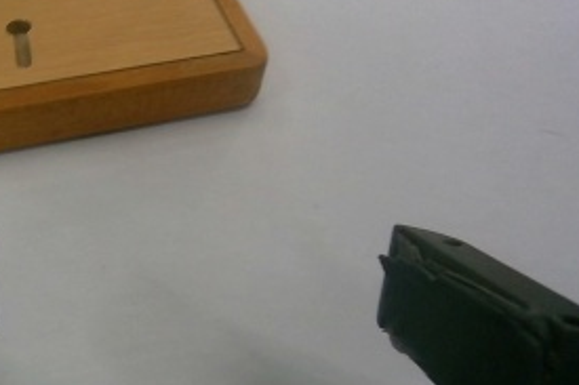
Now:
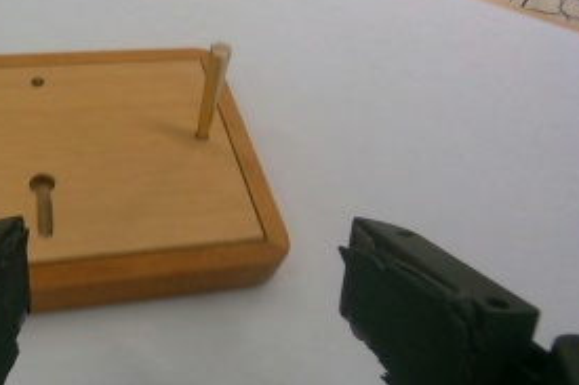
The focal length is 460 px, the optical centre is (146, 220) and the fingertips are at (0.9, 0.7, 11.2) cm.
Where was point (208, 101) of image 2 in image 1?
out of view
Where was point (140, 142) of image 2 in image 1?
out of view
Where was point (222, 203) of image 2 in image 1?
[197, 26]
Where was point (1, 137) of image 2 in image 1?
out of view
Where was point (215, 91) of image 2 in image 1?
out of view
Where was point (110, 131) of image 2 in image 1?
out of view
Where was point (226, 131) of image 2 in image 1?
out of view
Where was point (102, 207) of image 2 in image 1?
[78, 40]
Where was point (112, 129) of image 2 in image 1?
out of view
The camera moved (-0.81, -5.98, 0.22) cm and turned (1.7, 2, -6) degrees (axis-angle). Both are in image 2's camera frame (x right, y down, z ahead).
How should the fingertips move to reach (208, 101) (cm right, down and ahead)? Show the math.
In image 1: out of view, so can't triangulate
Estimated depth ≈ 18.0 cm
Right of the camera = (x - centre x) * depth / focal length = (208 - 146) * 18.0 / 460 = 2.4 cm
Down from the camera = (y - centre y) * depth / focal length = (101 - 220) * 18.0 / 460 = -4.7 cm
From the fingertips = (right, down, depth) - fingertips = (2.4, -4.7, 18.0) - (0.9, 0.7, 11.2) = (1.5, -5.4, 6.8) cm
Between the fingers? no
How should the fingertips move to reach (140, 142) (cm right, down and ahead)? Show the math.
In image 1: out of view, so can't triangulate
Estimated depth ≈ 18.8 cm
Right of the camera = (x - centre x) * depth / focal length = (140 - 146) * 18.8 / 460 = -0.2 cm
Down from the camera = (y - centre y) * depth / focal length = (142 - 220) * 18.8 / 460 = -3.2 cm
From the fingertips = (right, down, depth) - fingertips = (-0.2, -3.2, 18.8) - (0.9, 0.7, 11.2) = (-1.1, -3.9, 7.6) cm
Between the fingers? no
